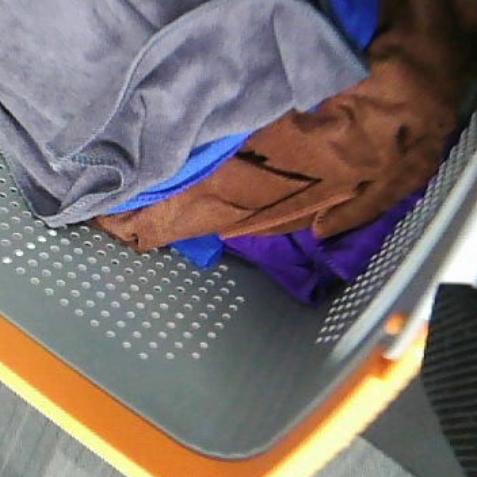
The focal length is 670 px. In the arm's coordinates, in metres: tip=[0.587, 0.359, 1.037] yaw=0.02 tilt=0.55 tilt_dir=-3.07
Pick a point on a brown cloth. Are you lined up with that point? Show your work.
Brown cloth: at (328, 168)
Where the gripper would land: (422, 65)
Offset right in the picture: about -0.033 m
Offset up in the picture: about -0.056 m
Picture right, in the arm's axes = (cos(yaw), sin(yaw)) = (cos(0.02), sin(0.02)) = (1.000, 0.020)
Picture up, in the arm's axes = (-sin(yaw), cos(yaw)) = (-0.020, 1.000)
Move = offset right * picture right + offset up * picture up = -0.033 * (1.000, 0.020) + (-0.056) * (-0.020, 1.000) = (-0.032, -0.057) m
Target = tip + move = (0.587, 0.359) + (-0.032, -0.057) = (0.555, 0.302) m
Length of the move = sqrt((-0.032)^2 + (-0.057)^2) = 0.065 m
Lined up (within 0.02 m)? 0.065 >= 0.02, so no
